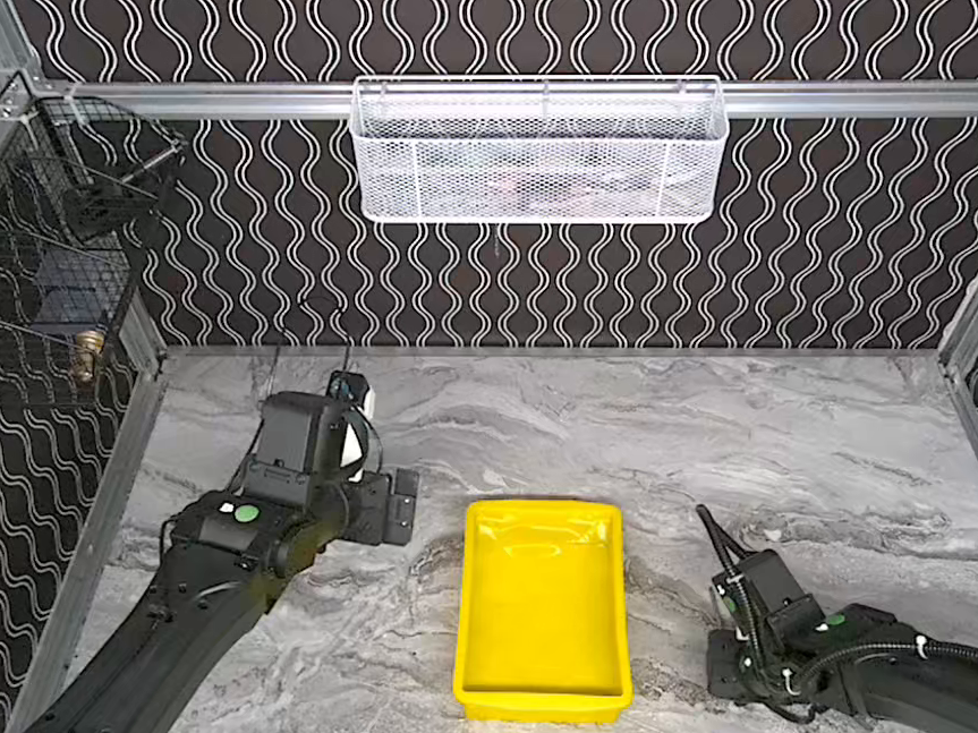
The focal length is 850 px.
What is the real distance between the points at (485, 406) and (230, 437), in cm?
34.7
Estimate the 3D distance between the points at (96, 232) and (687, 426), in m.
0.76
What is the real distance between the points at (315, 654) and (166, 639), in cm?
46.5
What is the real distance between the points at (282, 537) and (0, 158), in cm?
57.9
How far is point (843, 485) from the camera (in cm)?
109.3
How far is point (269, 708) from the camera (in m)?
0.91
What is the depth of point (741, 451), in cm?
112.2
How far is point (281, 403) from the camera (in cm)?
61.8
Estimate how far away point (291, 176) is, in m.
1.06
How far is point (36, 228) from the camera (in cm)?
99.9
